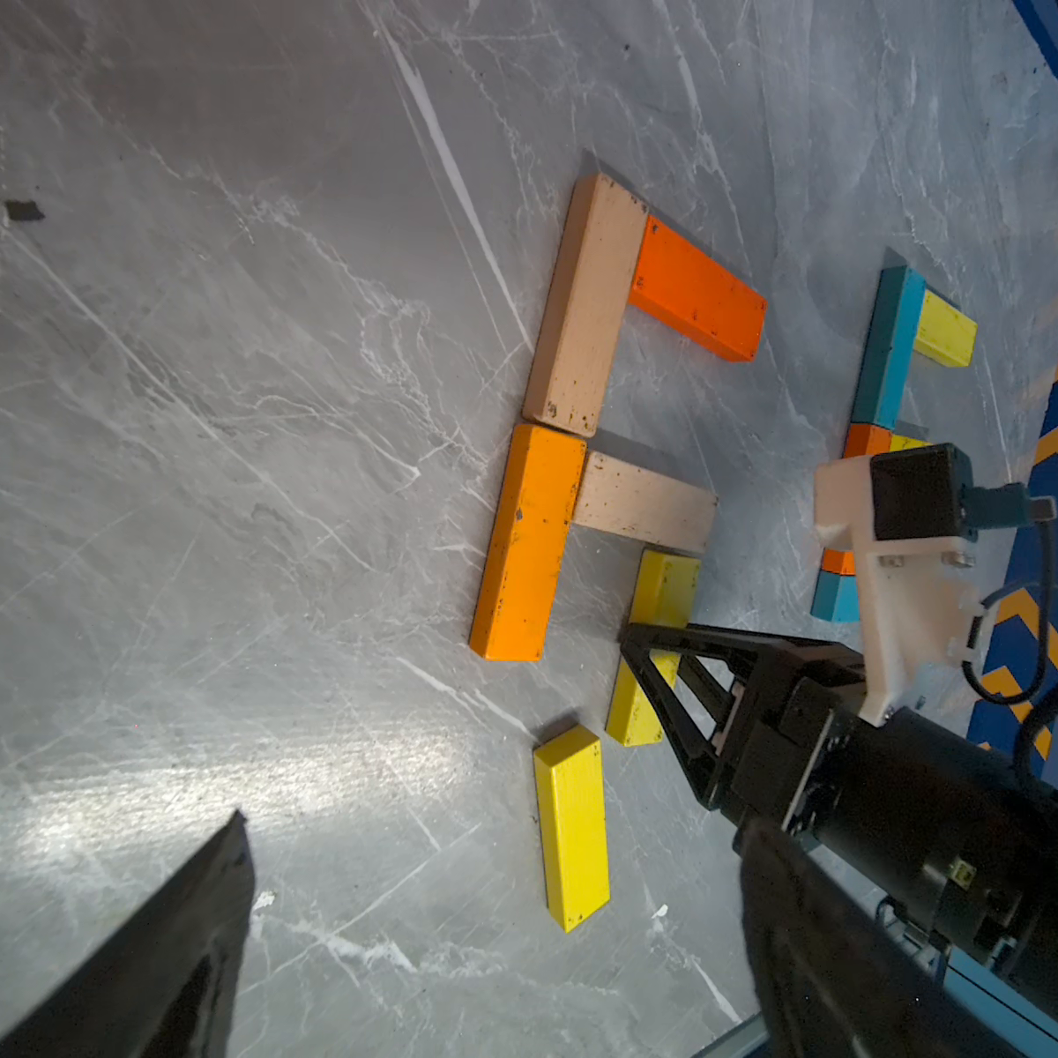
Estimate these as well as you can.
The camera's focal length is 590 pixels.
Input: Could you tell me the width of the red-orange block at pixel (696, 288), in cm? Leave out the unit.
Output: 3.5
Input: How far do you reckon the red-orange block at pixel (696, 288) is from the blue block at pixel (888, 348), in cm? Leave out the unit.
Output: 18.4
